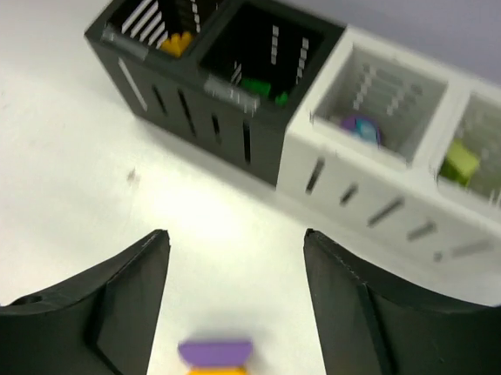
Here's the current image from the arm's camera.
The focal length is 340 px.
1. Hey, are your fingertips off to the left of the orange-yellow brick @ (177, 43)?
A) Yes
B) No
B
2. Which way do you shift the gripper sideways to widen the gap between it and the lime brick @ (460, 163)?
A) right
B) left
B
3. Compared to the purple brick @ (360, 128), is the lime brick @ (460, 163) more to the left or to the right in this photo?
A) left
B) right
B
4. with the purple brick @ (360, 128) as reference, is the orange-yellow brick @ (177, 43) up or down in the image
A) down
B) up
B
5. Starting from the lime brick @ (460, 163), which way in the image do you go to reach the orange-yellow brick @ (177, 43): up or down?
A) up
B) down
A
